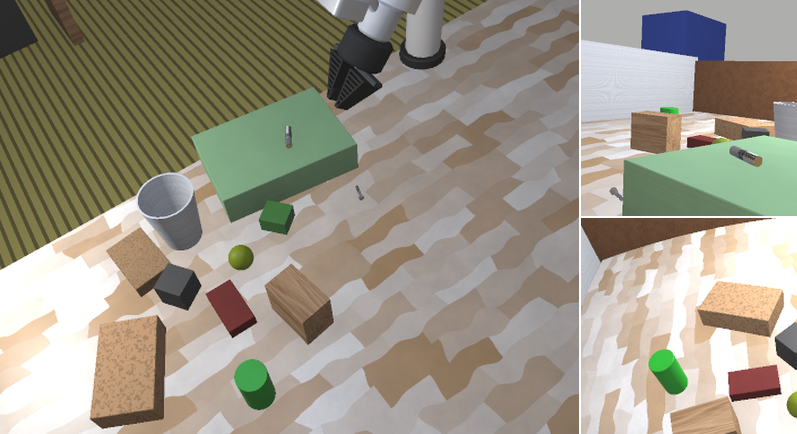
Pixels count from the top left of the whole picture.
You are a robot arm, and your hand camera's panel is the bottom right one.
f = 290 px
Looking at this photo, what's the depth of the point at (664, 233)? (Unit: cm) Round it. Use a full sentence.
From where the picture was taken, the point at (664, 233) is about 86 cm away.

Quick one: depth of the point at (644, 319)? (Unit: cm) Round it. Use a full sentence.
The point at (644, 319) lies at roughly 63 cm from the camera.

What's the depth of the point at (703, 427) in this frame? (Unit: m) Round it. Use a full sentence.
The estimated depth of the point at (703, 427) from the camera is 0.34 m.

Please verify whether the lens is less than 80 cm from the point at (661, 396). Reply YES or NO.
YES

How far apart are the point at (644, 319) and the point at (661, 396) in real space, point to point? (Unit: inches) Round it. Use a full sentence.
The actual distance between the point at (644, 319) and the point at (661, 396) is close to 8 in.

